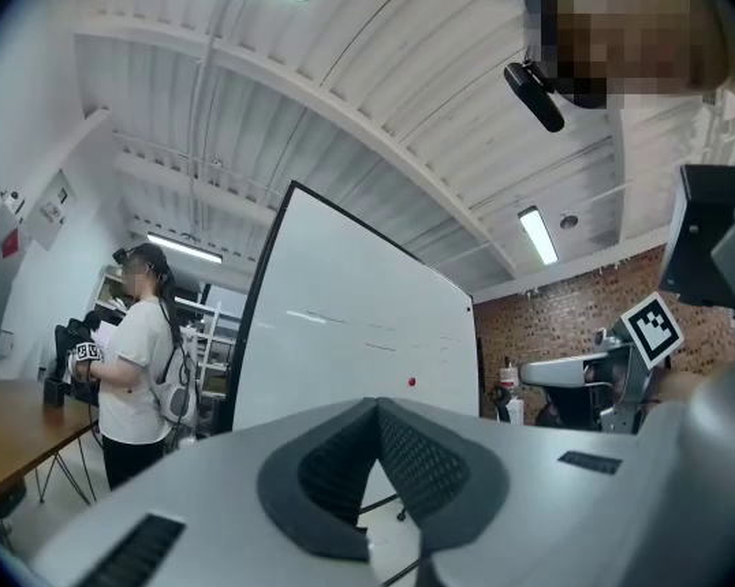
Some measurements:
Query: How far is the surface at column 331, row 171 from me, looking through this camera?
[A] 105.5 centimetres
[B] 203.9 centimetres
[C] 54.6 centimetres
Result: B
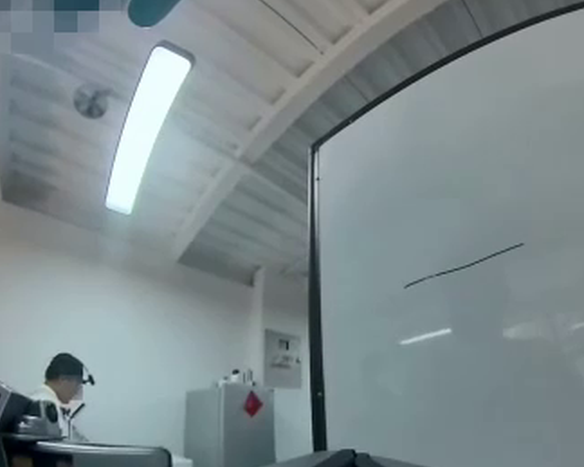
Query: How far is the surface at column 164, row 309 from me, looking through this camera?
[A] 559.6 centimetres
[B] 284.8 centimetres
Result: B
